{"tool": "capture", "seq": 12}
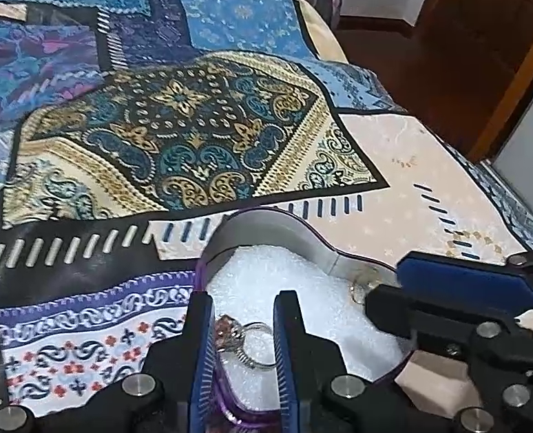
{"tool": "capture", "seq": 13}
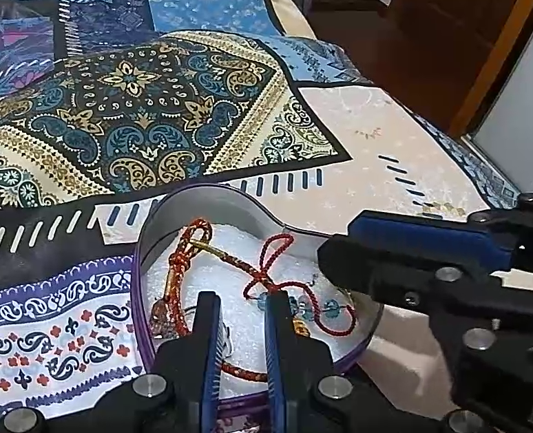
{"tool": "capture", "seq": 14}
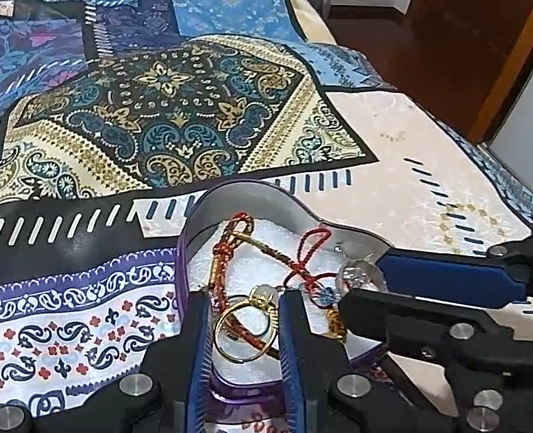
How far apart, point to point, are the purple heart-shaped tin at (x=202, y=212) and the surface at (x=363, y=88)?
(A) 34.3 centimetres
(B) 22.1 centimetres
(B) 22.1 centimetres
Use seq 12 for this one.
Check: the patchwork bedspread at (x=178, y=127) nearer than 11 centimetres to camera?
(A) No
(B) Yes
(A) No
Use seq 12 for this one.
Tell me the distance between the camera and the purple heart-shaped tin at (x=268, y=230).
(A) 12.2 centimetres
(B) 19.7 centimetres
(B) 19.7 centimetres
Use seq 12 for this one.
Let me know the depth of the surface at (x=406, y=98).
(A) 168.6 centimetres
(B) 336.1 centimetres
(A) 168.6 centimetres
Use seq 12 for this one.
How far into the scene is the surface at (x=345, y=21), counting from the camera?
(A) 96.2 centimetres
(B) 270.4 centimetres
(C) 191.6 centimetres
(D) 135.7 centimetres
(C) 191.6 centimetres
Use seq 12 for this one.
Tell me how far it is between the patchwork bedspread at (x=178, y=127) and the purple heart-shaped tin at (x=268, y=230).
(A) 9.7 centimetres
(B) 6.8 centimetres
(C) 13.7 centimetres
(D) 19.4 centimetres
(A) 9.7 centimetres
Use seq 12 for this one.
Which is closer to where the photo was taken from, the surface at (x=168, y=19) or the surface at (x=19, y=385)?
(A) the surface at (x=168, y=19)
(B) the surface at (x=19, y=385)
(B) the surface at (x=19, y=385)
